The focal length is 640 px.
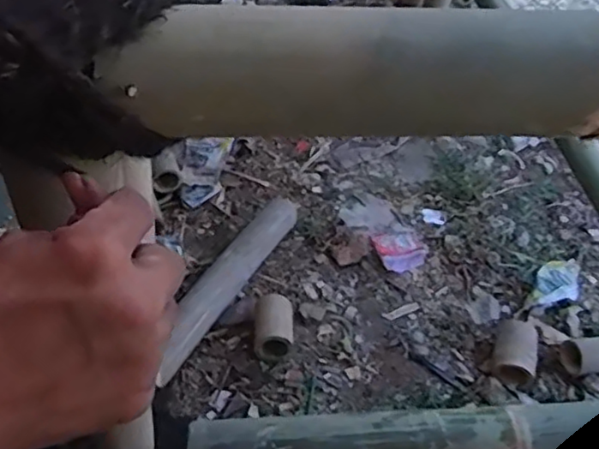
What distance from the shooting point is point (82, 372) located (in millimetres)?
237

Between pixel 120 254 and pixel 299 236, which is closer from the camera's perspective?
pixel 120 254

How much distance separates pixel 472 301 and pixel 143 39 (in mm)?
1123

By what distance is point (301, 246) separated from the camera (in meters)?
1.321

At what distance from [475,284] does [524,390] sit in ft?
0.823

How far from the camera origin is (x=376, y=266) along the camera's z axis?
1294 millimetres

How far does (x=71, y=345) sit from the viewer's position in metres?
0.233

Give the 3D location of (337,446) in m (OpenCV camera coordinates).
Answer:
(0.046, 0.272, 0.783)

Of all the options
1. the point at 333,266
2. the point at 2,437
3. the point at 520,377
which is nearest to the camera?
the point at 2,437

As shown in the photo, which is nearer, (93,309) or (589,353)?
(93,309)

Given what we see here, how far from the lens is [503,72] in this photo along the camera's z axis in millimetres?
333

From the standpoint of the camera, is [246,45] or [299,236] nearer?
[246,45]

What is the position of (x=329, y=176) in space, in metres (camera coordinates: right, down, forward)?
(0.067, -0.107, 1.435)

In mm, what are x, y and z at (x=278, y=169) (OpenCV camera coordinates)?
(-49, -127, 1462)

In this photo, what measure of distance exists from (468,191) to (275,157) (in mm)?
442

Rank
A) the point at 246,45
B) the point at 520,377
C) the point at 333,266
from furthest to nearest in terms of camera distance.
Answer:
the point at 333,266 > the point at 520,377 > the point at 246,45

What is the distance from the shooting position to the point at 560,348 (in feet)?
4.063

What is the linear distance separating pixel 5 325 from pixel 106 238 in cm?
4.7

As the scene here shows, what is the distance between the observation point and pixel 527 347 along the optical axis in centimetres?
117.4

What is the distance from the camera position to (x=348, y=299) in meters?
1.261

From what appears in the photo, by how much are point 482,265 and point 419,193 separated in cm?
21.2

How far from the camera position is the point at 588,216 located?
4.775 feet

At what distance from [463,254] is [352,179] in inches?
11.51
